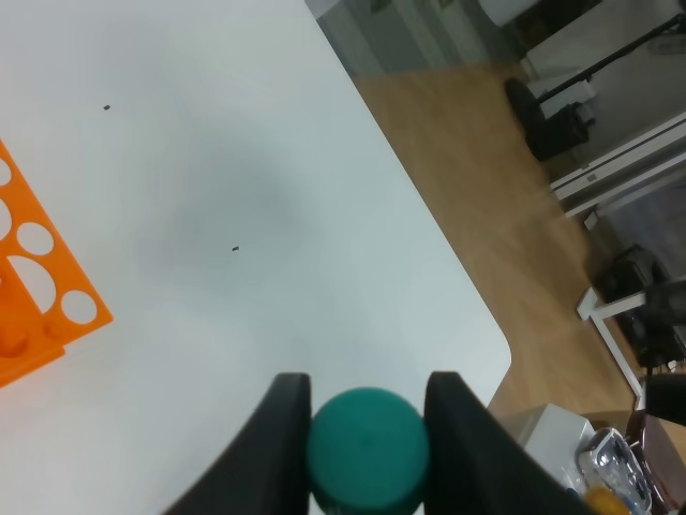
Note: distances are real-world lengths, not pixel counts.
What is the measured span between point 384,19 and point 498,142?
0.94 meters

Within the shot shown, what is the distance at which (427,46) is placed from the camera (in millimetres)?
3365

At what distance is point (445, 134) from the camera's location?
3009 mm

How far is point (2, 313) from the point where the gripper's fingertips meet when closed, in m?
0.24

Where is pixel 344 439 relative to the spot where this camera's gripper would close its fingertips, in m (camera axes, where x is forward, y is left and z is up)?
(-0.020, 0.004, 0.002)

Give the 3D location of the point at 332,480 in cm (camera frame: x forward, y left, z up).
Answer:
(9.9, 0.2, -3.3)

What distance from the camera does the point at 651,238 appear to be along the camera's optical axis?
3936 mm

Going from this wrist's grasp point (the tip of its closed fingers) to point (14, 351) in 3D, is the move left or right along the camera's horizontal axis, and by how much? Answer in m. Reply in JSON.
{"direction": "left", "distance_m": 0.140}

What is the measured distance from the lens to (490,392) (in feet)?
2.19

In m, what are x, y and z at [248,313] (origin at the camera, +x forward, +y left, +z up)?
(0.453, 0.070, -0.036)

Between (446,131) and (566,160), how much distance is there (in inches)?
60.47

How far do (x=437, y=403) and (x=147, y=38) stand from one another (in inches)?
18.41

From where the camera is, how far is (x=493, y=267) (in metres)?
2.74

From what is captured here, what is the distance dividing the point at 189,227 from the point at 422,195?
2.15m

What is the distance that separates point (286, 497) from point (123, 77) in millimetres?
429

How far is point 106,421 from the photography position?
0.34 m

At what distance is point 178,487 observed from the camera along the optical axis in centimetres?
35.7

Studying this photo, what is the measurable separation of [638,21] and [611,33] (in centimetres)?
17.1

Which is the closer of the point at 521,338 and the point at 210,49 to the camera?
the point at 210,49

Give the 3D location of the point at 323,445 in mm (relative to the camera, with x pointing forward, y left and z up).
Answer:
(103, 4, -29)

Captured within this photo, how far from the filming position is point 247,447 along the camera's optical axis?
0.09 metres

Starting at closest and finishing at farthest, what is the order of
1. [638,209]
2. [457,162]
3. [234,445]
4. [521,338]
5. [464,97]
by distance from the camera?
1. [234,445]
2. [521,338]
3. [457,162]
4. [464,97]
5. [638,209]

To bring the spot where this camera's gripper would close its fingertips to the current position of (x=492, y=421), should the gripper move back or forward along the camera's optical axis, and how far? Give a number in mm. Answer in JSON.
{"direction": "back", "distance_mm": 24}

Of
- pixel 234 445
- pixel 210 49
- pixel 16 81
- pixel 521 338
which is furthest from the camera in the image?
pixel 521 338

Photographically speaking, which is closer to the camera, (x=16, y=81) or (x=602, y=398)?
(x=16, y=81)

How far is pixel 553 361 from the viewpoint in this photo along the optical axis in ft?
9.06

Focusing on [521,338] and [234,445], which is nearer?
[234,445]
